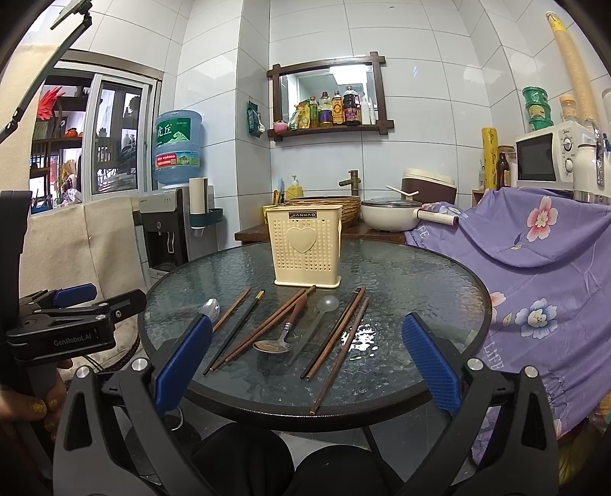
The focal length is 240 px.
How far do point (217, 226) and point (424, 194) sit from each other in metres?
1.093

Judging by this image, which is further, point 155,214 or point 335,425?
point 155,214

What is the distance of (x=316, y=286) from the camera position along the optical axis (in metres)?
0.461

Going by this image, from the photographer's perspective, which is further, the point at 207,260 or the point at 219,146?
the point at 219,146

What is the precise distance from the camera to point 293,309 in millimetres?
377

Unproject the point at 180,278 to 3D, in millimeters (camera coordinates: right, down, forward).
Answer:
(-316, 82, 530)

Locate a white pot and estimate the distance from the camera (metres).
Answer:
[389,215], 0.913 metres

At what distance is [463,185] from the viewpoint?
3.774ft

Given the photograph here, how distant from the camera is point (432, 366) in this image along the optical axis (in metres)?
0.079

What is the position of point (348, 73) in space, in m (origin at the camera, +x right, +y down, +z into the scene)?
(0.272, -1.097, 1.180)

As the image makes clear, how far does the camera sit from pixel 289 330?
1.044 ft

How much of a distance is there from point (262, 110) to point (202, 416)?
1709mm

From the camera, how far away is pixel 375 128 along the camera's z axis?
1.191 meters

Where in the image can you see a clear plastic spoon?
[325, 309]

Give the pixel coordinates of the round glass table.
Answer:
[420,275]

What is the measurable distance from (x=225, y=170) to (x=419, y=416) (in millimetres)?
1481

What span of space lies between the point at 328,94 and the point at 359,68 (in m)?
0.285

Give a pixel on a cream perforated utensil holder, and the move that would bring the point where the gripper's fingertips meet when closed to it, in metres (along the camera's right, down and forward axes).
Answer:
[305, 248], offset (-0.001, -0.032, 0.317)

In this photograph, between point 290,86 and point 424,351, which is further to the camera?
point 290,86

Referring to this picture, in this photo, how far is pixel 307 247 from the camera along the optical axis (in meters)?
0.445

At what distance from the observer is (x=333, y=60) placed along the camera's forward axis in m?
1.139

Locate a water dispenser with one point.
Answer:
[167, 228]

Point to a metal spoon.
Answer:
(211, 308)
